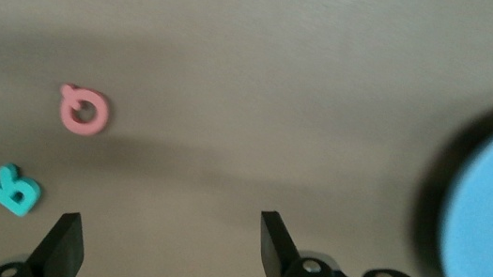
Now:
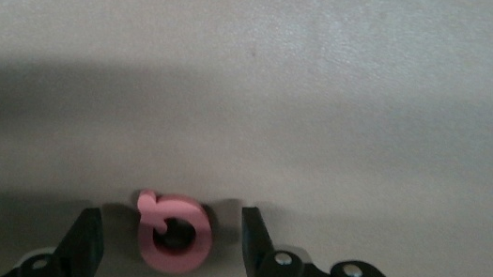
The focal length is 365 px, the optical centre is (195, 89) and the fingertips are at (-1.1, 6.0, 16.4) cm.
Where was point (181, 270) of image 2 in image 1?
[86, 133]
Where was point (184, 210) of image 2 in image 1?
[93, 97]
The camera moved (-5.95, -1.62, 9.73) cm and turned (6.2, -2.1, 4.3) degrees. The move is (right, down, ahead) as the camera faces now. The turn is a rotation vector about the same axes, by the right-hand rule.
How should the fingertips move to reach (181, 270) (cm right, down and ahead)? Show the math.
Same point in image 1: (86, 133)
Lens distortion: small
With the camera's turn undone = (86, 133) rotated by (-6.2, 2.1, -4.3) degrees = (103, 181)
Shift in y = 181 − 270 = -89 px
Pixels from centre = 181 − 89 = 92 px
Depth = (focal length × move down − pixels from centre × move ahead) / shift = (365 × (-1.62) − 92 × 9.73) / (-89) = (-591.3 − 895.16) / (-89) = -1486.46 / (-89) = 16.7 cm
Right of the camera = (x − centre x) × depth / focal length = (181 − 195) × 16.7 / 365 = -0.6 cm
Down from the camera = (y − centre y) × depth / focal length = (270 − 89) × 16.7 / 365 = 8.3 cm
Offset = (right, down, depth) − fingertips = (-0.6, 8.3, 16.7) − (-1.1, 6.0, 16.4) = (0.5, 2.3, 0.3) cm
Between the fingers? no
